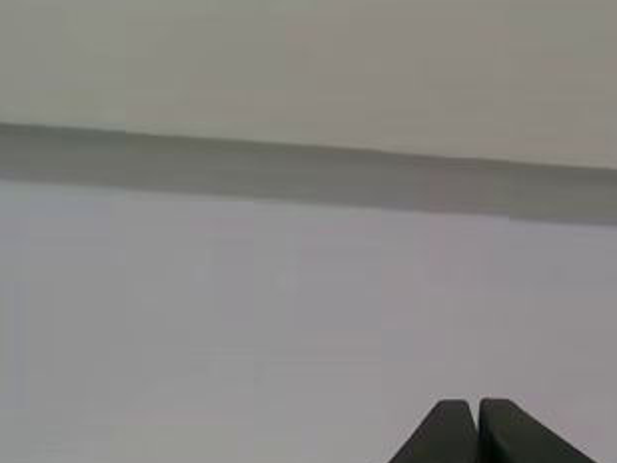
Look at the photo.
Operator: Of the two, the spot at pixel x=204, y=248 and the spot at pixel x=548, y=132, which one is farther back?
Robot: the spot at pixel x=204, y=248
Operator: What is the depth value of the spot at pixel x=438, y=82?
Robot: 430 millimetres
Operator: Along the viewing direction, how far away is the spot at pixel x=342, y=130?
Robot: 451 millimetres
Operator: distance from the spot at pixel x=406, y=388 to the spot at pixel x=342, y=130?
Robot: 200 millimetres
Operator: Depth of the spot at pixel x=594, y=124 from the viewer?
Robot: 432 millimetres
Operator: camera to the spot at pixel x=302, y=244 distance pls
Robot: 516 millimetres
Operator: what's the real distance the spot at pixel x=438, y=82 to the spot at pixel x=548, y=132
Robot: 69 millimetres
